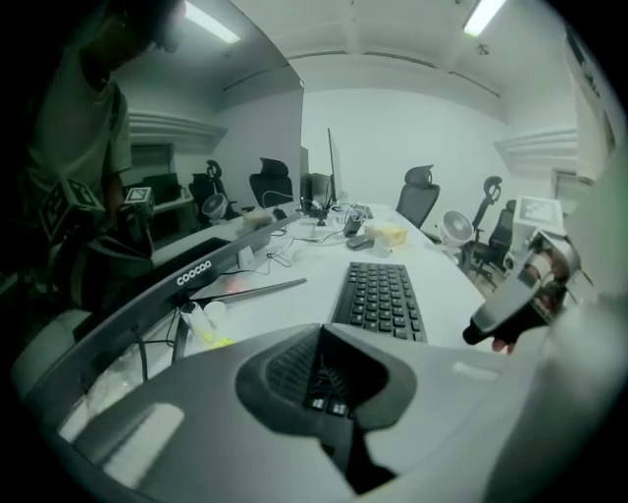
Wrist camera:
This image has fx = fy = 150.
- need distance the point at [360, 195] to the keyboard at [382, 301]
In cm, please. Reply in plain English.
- My estimate is 224.1cm.
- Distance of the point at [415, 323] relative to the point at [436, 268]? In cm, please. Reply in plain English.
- Somewhere around 26.3cm.
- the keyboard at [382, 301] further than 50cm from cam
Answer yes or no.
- No
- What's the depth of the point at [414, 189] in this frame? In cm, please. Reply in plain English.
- It's 103.6cm away.
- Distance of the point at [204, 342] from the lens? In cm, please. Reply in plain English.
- 15.1cm, roughly.
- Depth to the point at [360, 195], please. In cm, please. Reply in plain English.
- About 216.8cm from the camera.
